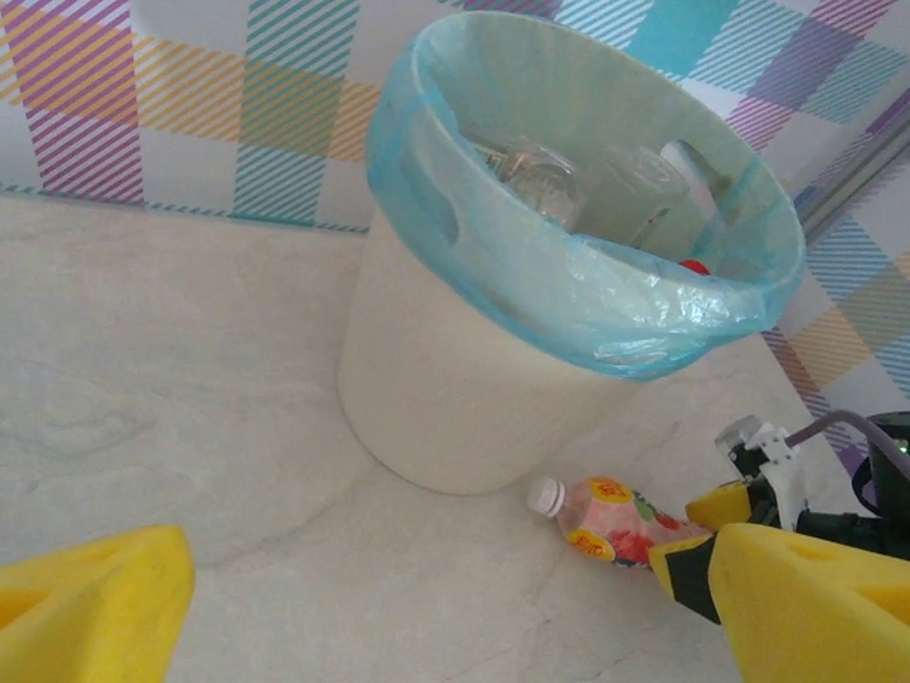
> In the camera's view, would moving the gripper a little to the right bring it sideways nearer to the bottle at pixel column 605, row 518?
yes
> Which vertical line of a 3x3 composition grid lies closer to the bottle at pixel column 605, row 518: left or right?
right
